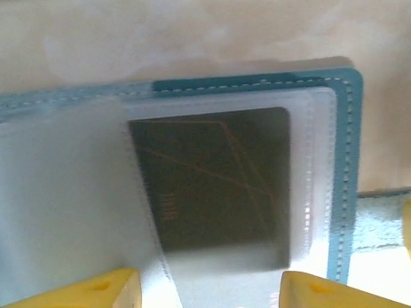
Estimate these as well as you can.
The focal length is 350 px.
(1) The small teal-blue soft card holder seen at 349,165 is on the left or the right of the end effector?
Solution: right
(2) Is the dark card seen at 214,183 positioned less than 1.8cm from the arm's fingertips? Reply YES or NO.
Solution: NO
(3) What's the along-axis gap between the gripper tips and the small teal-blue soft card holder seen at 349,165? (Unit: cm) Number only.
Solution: 2.6
